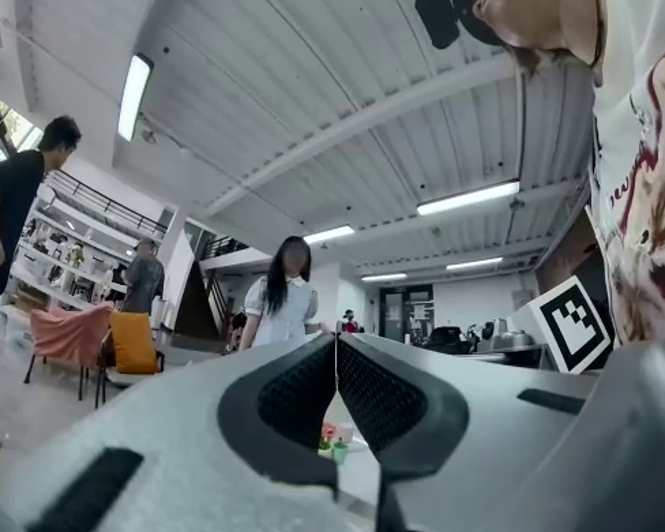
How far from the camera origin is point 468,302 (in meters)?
5.286

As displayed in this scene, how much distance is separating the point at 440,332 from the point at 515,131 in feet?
7.327

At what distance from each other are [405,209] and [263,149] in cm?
226.2

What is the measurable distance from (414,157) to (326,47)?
4.886ft

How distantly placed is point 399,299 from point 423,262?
1.643m

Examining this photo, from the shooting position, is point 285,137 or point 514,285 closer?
point 285,137

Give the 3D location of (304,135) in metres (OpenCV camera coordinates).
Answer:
(-0.308, -1.390, 1.921)

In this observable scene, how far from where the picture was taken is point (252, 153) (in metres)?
2.204

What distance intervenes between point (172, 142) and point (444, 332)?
387.4 cm

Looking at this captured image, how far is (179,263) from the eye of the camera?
5.314m

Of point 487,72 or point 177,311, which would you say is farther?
point 177,311

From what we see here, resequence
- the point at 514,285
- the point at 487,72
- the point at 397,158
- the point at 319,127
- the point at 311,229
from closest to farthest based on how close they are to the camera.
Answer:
the point at 487,72 < the point at 319,127 < the point at 397,158 < the point at 311,229 < the point at 514,285

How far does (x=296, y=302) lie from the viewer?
1.271 metres

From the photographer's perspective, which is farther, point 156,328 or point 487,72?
point 156,328

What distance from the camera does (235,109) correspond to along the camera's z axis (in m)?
1.609

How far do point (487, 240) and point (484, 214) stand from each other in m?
1.147

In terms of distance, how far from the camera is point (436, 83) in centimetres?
112.7

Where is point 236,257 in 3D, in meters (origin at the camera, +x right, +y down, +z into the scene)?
(-3.003, -0.221, 6.116)

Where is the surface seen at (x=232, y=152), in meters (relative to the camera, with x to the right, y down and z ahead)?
(-1.281, -1.400, 2.187)

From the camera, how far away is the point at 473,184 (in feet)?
7.540

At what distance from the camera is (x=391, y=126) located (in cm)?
170.5

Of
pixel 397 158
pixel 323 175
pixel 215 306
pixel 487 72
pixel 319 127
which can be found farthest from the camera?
pixel 215 306

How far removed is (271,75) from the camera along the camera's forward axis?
4.202 feet
